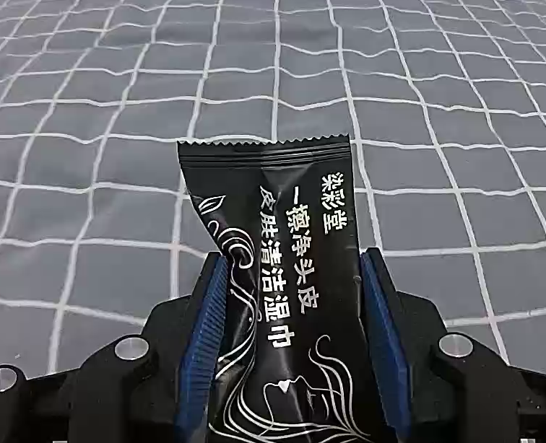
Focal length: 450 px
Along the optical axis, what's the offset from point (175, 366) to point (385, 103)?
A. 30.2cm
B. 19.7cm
B
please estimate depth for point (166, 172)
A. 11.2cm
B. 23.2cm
B
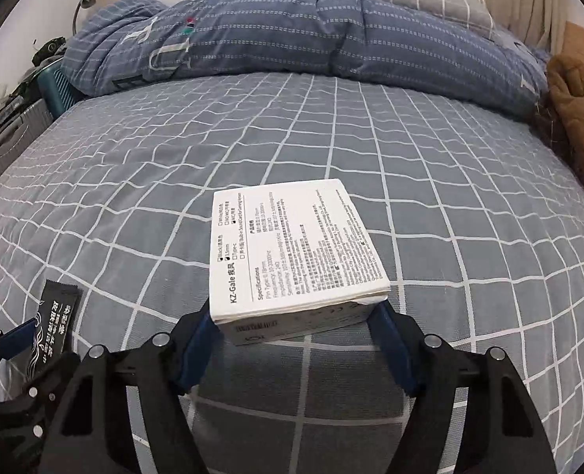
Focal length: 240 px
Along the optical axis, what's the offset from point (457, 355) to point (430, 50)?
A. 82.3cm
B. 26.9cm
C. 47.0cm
B
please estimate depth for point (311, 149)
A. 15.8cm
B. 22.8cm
B
